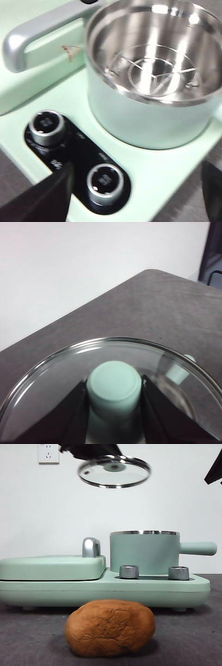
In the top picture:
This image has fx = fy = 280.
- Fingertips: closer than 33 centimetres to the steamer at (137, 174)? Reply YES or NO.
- YES
